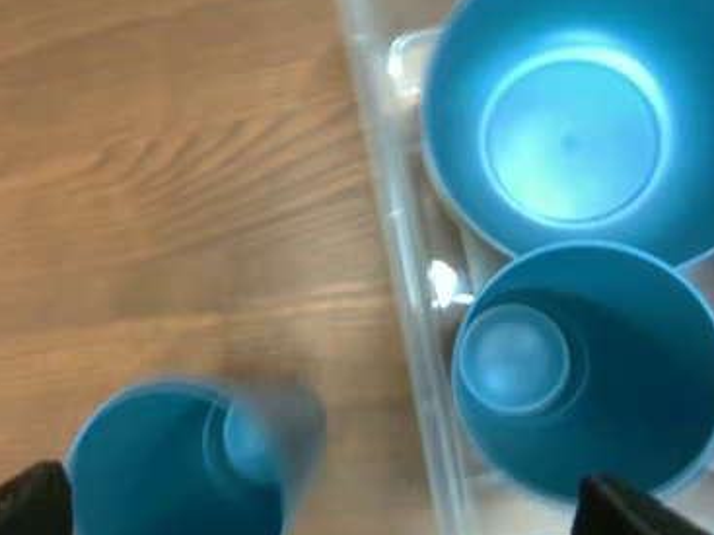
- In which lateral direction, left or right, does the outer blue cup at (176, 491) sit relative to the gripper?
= left
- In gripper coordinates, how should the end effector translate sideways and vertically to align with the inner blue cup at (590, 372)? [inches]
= 5.7 to the right / 5.2 down
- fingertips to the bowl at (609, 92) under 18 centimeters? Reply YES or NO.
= NO
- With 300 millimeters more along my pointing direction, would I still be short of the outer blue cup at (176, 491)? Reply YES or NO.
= NO
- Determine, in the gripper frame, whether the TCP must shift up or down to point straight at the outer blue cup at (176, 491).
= down
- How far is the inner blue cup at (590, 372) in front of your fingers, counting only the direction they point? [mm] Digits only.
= 218
